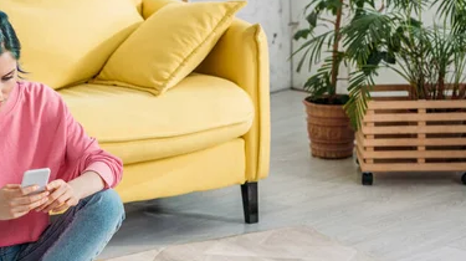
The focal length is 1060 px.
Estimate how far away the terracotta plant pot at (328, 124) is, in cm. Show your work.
Endpoints: (328, 103), (328, 159)
True span: about 22.1 cm
Span in the image = 159 - 103 = 56 px
Distance from the camera = focal length * true span / span in the image = 1060 * 22.1 / 56 = 418.3 cm
